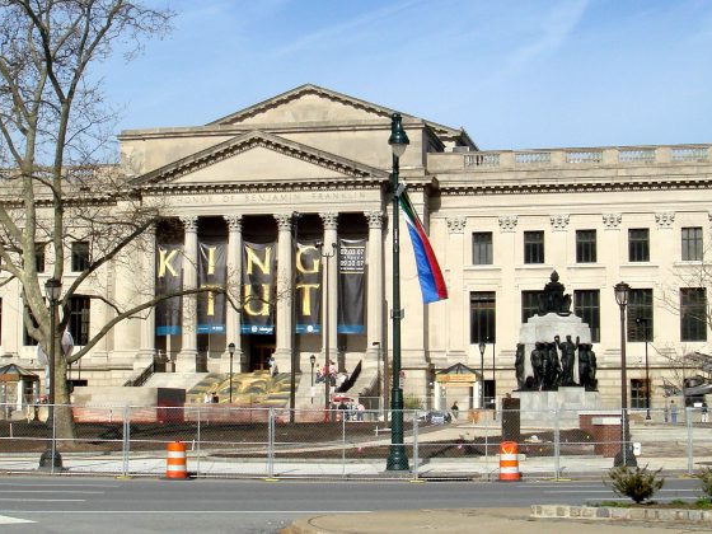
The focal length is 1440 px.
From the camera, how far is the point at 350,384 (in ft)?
236

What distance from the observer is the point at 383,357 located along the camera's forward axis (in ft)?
242

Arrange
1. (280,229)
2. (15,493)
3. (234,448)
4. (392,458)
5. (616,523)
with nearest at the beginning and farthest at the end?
1. (616,523)
2. (15,493)
3. (392,458)
4. (234,448)
5. (280,229)

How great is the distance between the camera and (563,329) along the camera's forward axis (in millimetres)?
49474

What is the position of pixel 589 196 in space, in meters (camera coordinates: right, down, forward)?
(12.67, -3.83, 78.55)

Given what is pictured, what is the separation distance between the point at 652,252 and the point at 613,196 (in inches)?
145

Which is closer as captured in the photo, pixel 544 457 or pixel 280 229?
pixel 544 457

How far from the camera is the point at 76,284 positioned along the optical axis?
45980mm

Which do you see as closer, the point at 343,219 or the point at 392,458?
the point at 392,458

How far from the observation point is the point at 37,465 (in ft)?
117

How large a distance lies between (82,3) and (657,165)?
41.4 m

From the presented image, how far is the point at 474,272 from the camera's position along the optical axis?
79406 mm

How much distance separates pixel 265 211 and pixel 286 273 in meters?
3.94

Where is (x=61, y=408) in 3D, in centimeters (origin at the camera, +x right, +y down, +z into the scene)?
(-853, 411, 4170)

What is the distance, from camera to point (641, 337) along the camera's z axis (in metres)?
77.9

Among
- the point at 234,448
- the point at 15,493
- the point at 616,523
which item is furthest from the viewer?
the point at 234,448

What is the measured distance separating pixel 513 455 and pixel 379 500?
763cm

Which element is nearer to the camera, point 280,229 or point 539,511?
point 539,511

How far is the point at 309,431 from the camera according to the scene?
47703 millimetres

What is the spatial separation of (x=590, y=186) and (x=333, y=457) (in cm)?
4304

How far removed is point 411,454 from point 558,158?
42.6m

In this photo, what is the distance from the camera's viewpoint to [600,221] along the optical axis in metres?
78.5

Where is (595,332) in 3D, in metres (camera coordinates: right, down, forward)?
(13.01, 3.55, 78.49)
